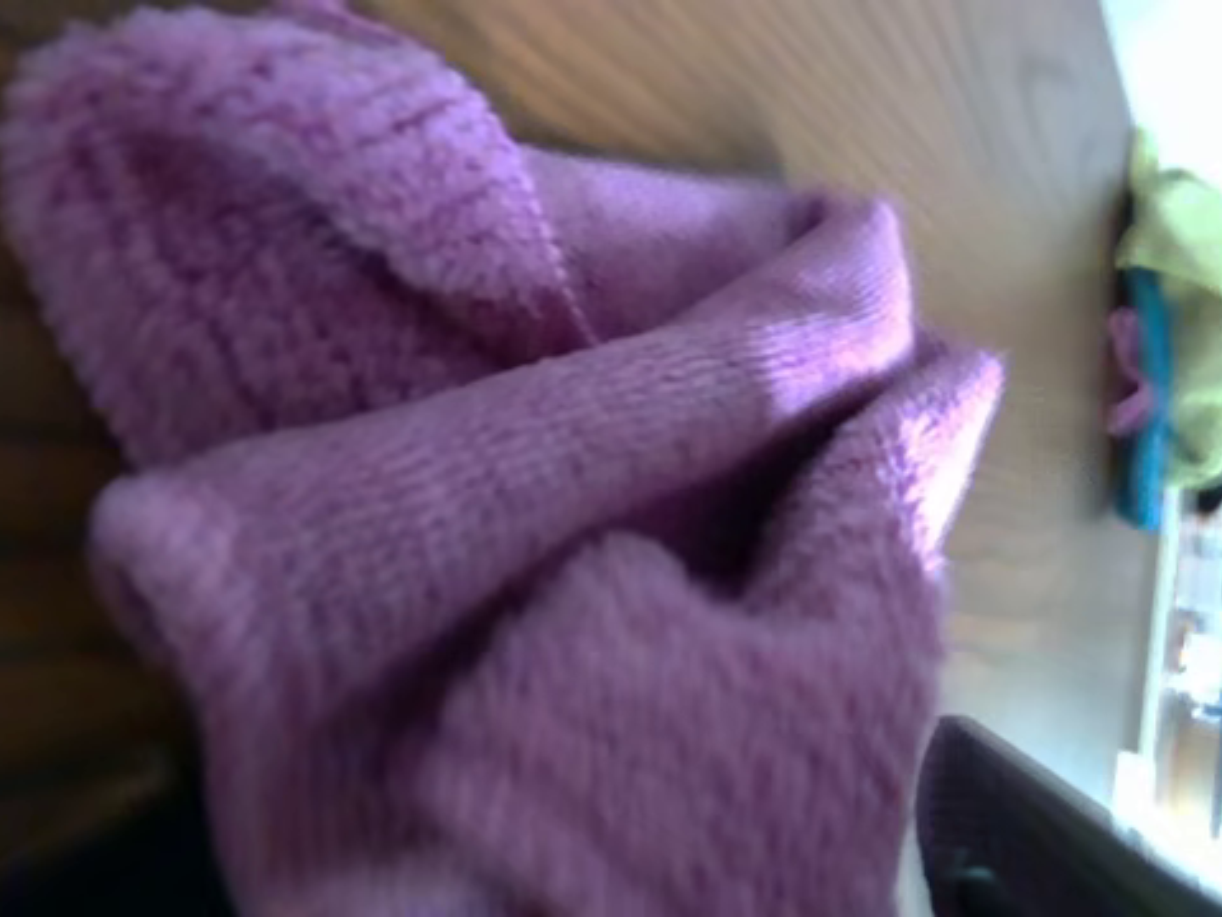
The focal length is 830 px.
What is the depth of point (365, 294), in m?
0.085
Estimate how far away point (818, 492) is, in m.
0.095
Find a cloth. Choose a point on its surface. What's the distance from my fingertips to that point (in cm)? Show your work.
Where the fingertips would meet: at (606, 751), depth ~ 9.5 cm
Cloth: at (543, 411), depth ~ 8.0 cm
Forward = object depth - fingertip depth = 8.0 - 9.5 = -1.5 cm
Right of the fingertips ~ -0.6 cm
Down from the fingertips ~ -3.8 cm
Straight-line distance = sqrt(forward**2 + right**2 + down**2) = sqrt((-1.5)**2 + (-0.6)**2 + (-3.8)**2) = 4.1 cm
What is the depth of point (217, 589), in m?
0.062
